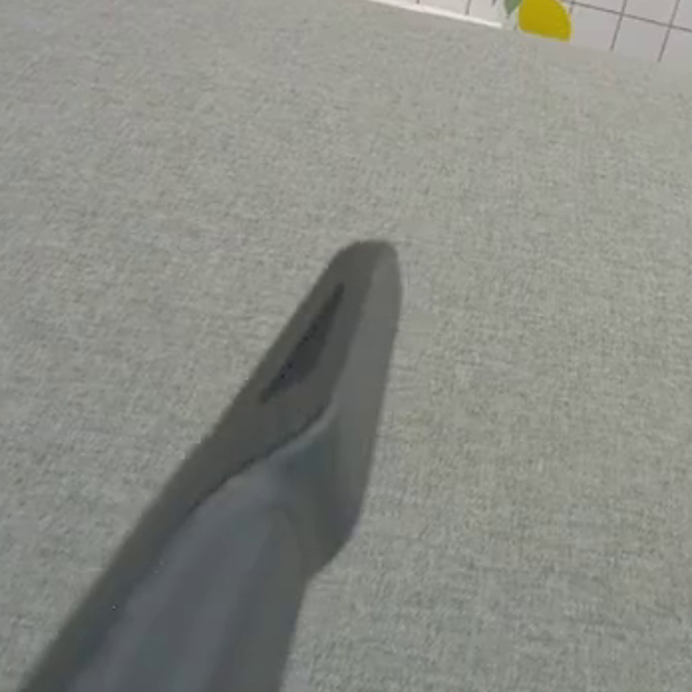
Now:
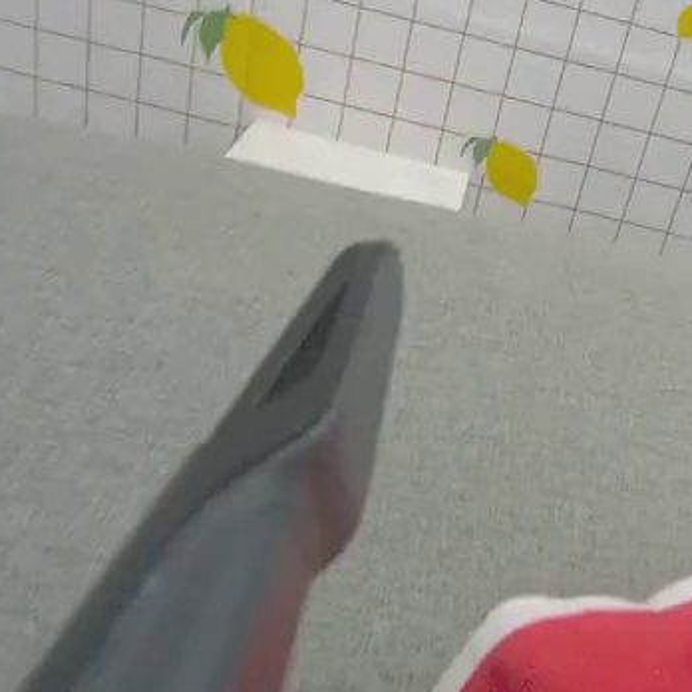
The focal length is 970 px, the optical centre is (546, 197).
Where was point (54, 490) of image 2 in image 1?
[131, 253]
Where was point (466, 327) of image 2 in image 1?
[520, 122]
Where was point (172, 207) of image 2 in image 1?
[219, 13]
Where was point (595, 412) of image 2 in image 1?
[653, 198]
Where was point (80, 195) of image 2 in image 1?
[127, 2]
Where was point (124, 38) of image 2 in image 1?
out of view
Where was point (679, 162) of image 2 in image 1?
out of view
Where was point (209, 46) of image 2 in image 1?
out of view
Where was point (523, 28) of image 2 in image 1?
out of view
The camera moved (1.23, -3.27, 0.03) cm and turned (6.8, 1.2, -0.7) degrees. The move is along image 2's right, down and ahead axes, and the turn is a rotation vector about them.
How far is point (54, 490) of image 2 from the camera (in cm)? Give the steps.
Match in image 1: (131, 253)
Lens distortion: small
Corrected for the turn = (131, 253) rotated by (-6.8, -1.2, 0.7) degrees = (99, 366)
Parallax in y = 366 − 490 = -124 px
Pixels from centre = 366 − 197 = 169 px
Depth = (focal length × move down − pixels from centre × move ahead) ÷ parallax = (970 × (-3.27) − 169 × 0.03) ÷ (-124) = (-3171.9 − 5.07) ÷ (-124) = -3176.97 ÷ (-124) = 25.6 cm
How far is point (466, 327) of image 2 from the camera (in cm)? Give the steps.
Match in image 1: (520, 122)
Lens distortion: small
Corrected for the turn = (520, 122) rotated by (-6.8, -1.2, 0.7) degrees = (500, 237)
Parallax in y = 237 − 327 = -90 px
Pixels from centre = 237 − 197 = 40 px
Depth = (focal length × move down − pixels from centre × move ahead) ÷ parallax = (970 × (-3.27) − 40 × 0.03) ÷ (-90) = (-3171.9 − 1.2) ÷ (-90) = -3173.1 ÷ (-90) = 35.3 cm
